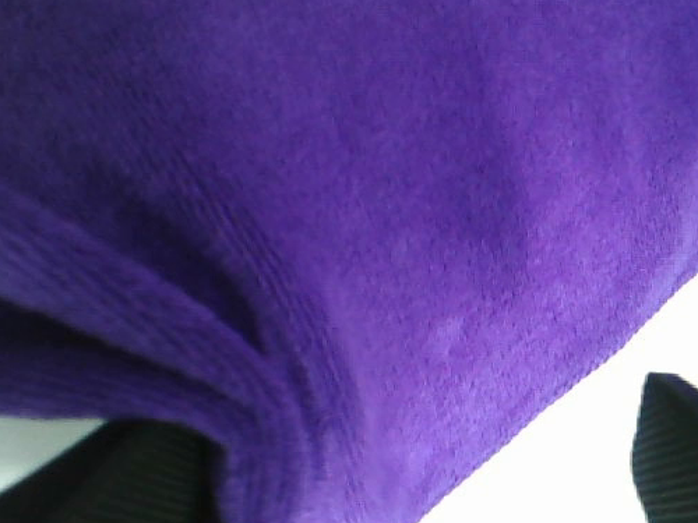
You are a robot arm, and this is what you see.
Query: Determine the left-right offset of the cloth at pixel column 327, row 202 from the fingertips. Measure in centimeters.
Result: left 1.4
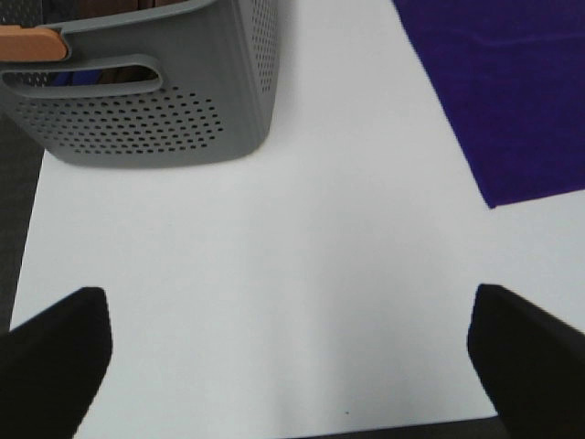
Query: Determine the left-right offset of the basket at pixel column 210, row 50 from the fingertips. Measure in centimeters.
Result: left 5.3
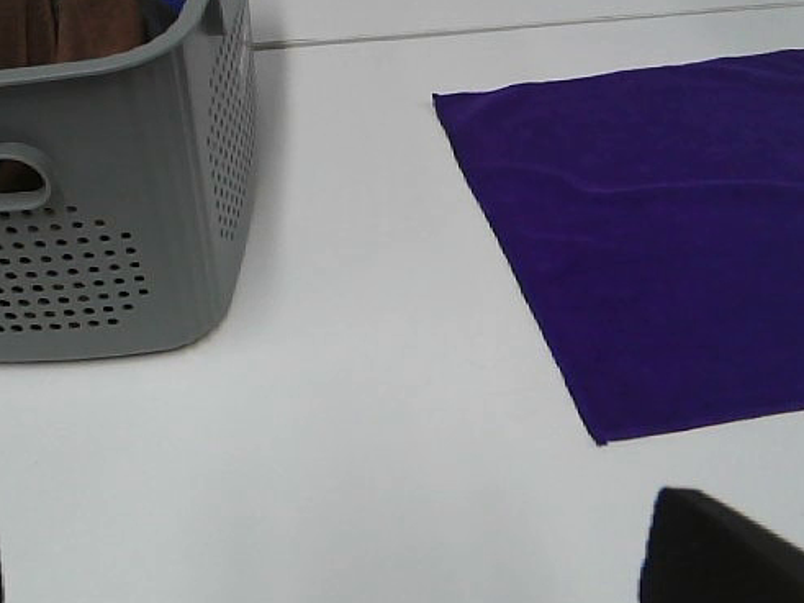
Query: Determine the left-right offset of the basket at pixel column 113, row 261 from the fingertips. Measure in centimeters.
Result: left 10.0
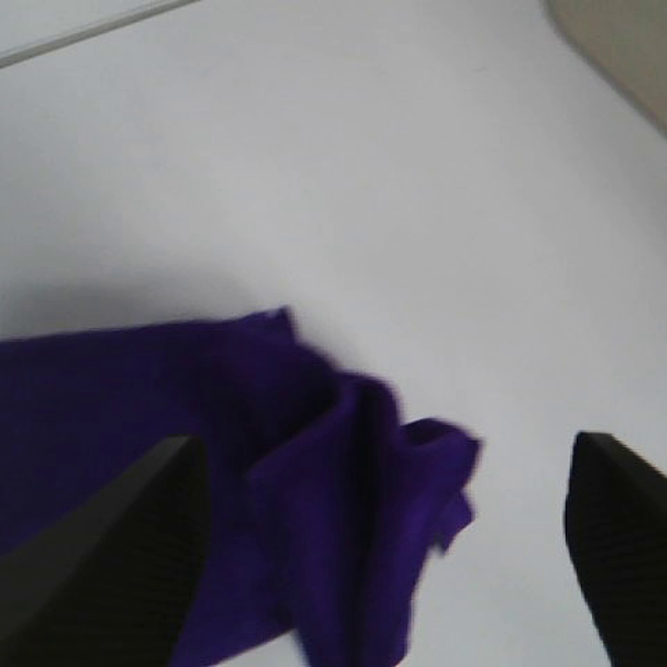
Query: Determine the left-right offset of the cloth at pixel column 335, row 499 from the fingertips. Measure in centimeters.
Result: left 1.8
